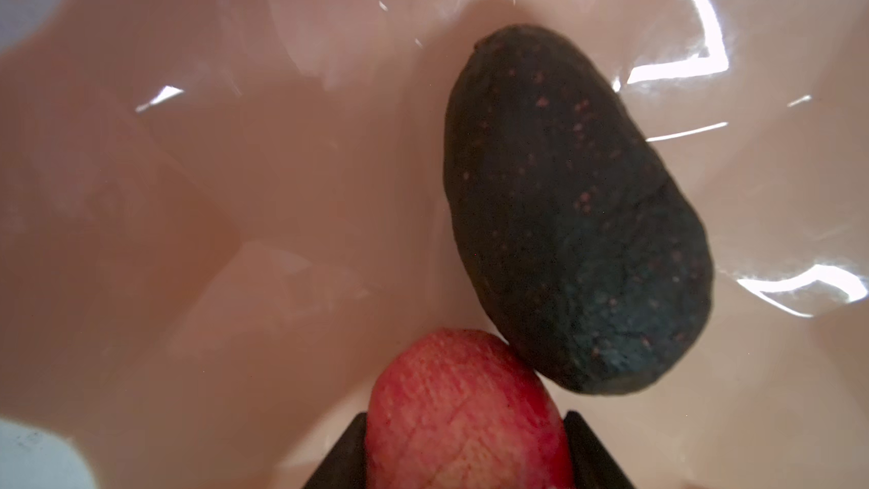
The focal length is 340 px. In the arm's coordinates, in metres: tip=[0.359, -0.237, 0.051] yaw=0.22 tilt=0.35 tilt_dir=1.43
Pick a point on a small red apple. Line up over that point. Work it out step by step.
Small red apple: at (462, 470)
Spot straight below the gripper: (459, 439)
Gap right in the picture ~ -0.002 m
Gap up in the picture ~ 0.009 m (as if seen from straight overhead; perspective puts the point's pixel below the landing spot)
Picture right, in the arm's axes = (cos(yaw), sin(yaw)) = (cos(0.22), sin(0.22)) = (0.976, 0.218)
Picture up, in the arm's axes = (-sin(yaw), cos(yaw)) = (-0.218, 0.976)
Move = gap right * picture right + gap up * picture up = -0.002 * (0.976, 0.218) + 0.009 * (-0.218, 0.976) = (-0.004, 0.008) m
New position = tip + move = (0.359, -0.237) + (-0.004, 0.008) = (0.355, -0.229) m
Length of the move = sqrt((-0.004)**2 + 0.008**2) = 0.009 m
Lined up before the move (within 0.02 m)? 0.009 < 0.02, so yes
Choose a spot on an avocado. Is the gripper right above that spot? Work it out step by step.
Avocado: at (569, 215)
Spot straight below the gripper: (459, 439)
Gap right in the picture ~ 0.023 m
Gap up in the picture ~ 0.057 m
Picture right, in the arm's axes = (cos(yaw), sin(yaw)) = (cos(0.22), sin(0.22)) = (0.976, 0.218)
Picture up, in the arm's axes = (-sin(yaw), cos(yaw)) = (-0.218, 0.976)
Move = gap right * picture right + gap up * picture up = 0.023 * (0.976, 0.218) + 0.057 * (-0.218, 0.976) = (0.010, 0.061) m
New position = tip + move = (0.359, -0.237) + (0.010, 0.061) = (0.369, -0.176) m
Length of the move = sqrt(0.010**2 + 0.061**2) = 0.062 m
Lined up (within 0.02 m)? 0.062 >= 0.02, so no
